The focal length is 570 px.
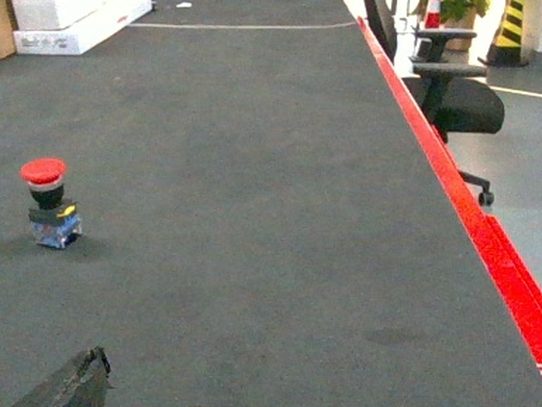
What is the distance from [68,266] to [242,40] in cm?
95.0

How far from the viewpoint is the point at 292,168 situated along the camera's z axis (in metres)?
0.71

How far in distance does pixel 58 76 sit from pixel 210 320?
789mm

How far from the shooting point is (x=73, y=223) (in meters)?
0.54

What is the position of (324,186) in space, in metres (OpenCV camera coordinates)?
(0.063, -0.019, 0.668)

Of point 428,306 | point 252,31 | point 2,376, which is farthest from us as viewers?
point 252,31

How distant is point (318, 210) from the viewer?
0.61 metres

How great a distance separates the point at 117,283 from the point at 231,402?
0.17 meters

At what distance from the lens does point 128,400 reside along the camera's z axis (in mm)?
372

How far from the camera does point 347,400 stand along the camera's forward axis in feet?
1.22

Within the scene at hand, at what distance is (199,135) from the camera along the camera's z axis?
0.82 metres

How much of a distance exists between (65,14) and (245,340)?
1027 mm

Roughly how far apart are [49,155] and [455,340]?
564 millimetres

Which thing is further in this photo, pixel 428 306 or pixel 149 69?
pixel 149 69

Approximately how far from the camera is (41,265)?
51.4 cm

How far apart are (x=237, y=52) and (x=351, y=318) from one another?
35.39 inches

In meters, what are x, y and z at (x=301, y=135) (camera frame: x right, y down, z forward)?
(0.044, -0.096, 0.817)

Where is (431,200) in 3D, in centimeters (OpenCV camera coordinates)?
(18.1, -0.3, 63.7)

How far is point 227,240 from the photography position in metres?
0.56

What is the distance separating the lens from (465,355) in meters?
0.41

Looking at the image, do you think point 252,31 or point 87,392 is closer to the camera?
point 87,392

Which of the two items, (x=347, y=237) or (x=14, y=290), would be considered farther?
(x=347, y=237)

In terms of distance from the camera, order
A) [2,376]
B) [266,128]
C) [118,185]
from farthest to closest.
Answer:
[266,128], [118,185], [2,376]
